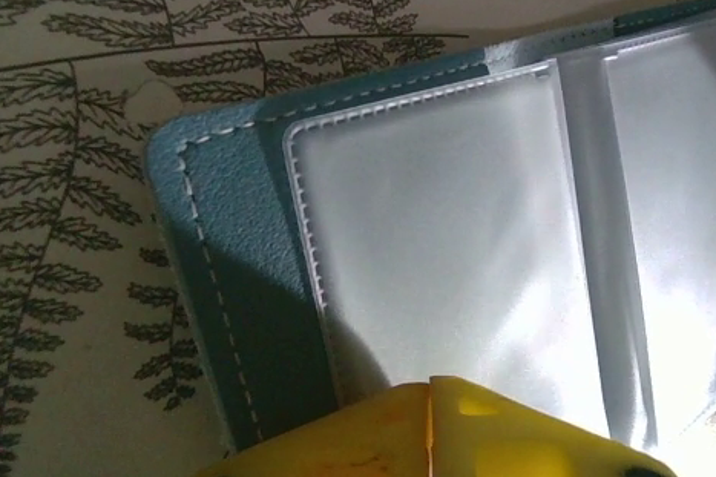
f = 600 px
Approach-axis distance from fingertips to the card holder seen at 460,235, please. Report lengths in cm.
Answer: 2.2
